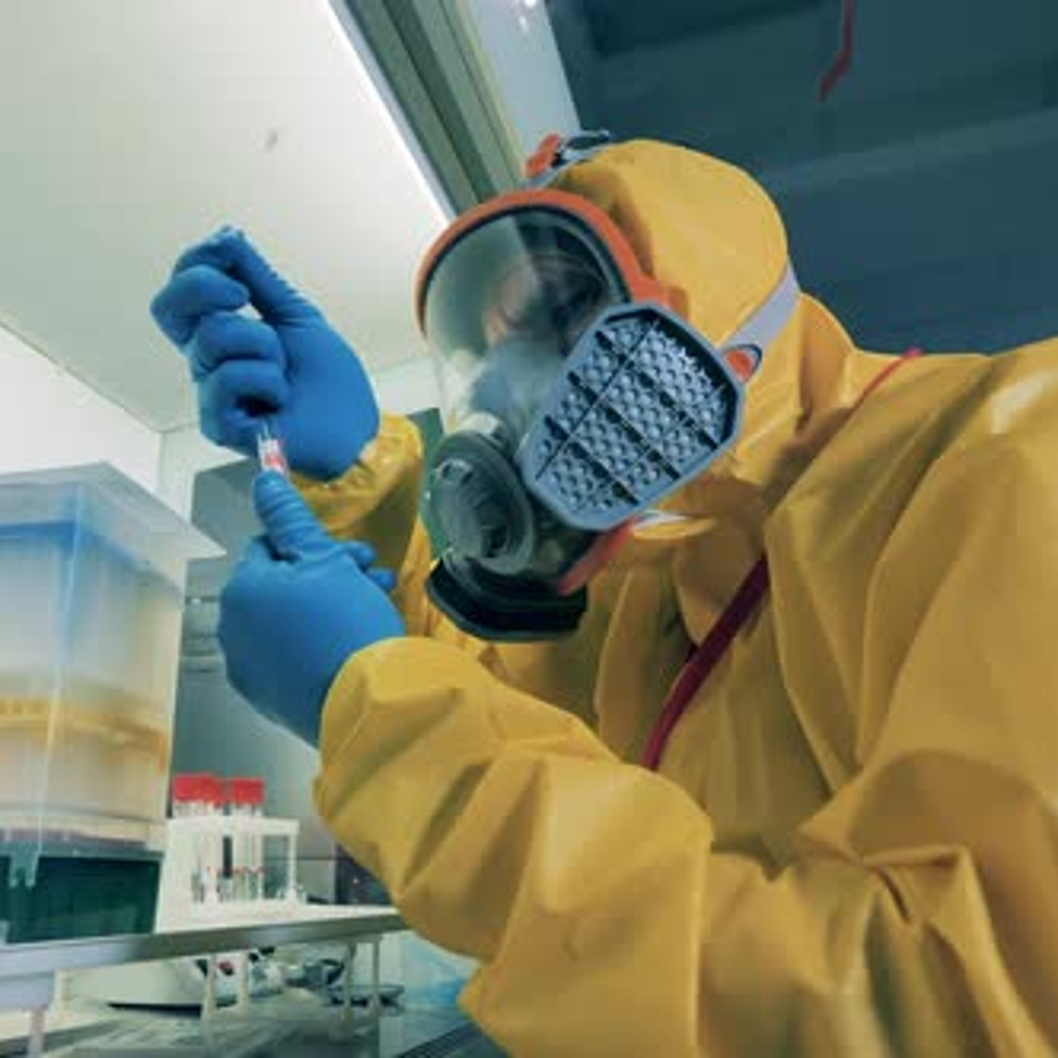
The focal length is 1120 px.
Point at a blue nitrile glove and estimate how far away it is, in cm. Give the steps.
Pixel: (297, 610)
Edge pixels: (288, 479), (291, 731)
Size in the image = √((291 - 288)² + (731 - 479)²) = 252 px
Physical size ≈ 14.5 cm
Depth = focal length · physical size / size in the image = 1120 · 14.5 / 252 = 64.4 cm
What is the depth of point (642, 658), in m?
0.77
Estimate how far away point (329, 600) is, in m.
0.64
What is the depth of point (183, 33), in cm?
78.5
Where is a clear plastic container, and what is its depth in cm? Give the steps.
Pixel: (36, 667)
Edge pixels: (17, 881), (71, 470)
Size in the image = √((71 - 17)² + (881 - 470)²) = 415 px
Physical size ≈ 20.5 cm
Depth = focal length · physical size / size in the image = 1120 · 20.5 / 415 = 55.3 cm
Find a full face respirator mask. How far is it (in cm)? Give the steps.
Pixel: (562, 406)
Edge pixels: (514, 638), (600, 211)
Size in the image = √((600 - 514)² + (638 - 211)²) = 436 px
Physical size ≈ 25.4 cm
Depth = focal length · physical size / size in the image = 1120 · 25.4 / 436 = 65.2 cm
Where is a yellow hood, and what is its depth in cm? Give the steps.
Pixel: (721, 294)
Edge pixels: (645, 141), (807, 454)
Size in the image = √((807 - 645)² + (454 - 141)²) = 352 px
Physical size ≈ 20.5 cm
Depth = focal length · physical size / size in the image = 1120 · 20.5 / 352 = 65.2 cm
